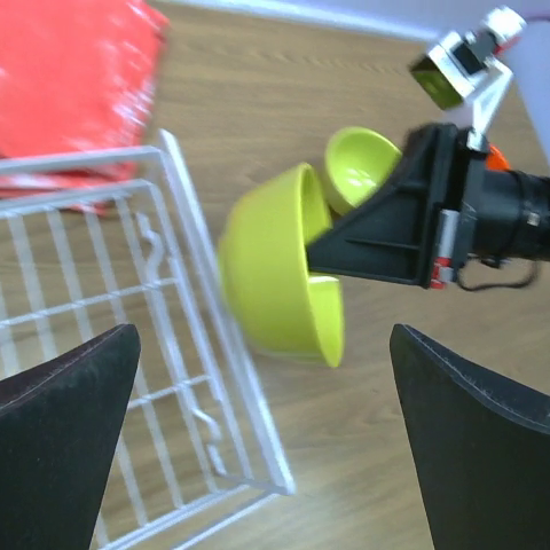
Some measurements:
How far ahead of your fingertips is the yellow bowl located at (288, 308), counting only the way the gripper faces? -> around 1.6in
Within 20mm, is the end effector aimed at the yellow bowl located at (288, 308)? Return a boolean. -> false
